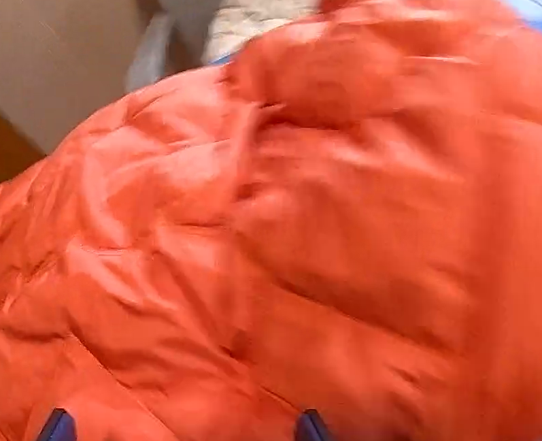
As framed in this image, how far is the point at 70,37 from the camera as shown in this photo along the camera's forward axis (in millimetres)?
1351

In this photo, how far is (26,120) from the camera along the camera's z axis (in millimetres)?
1571

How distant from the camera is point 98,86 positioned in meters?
1.509

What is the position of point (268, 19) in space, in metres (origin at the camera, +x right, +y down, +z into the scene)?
(0.015, -0.433, 0.823)

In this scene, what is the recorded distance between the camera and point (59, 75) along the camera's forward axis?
1453 mm

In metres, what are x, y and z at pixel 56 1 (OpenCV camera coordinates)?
(-0.710, -0.857, 1.239)

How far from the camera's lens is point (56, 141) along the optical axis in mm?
1668

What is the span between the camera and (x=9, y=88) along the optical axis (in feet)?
4.751

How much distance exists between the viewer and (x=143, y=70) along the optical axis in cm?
74.5

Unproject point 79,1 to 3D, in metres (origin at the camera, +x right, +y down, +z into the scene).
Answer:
(-0.625, -0.839, 1.254)

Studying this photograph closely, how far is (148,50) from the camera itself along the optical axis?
82.7cm

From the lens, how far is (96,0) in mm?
1265
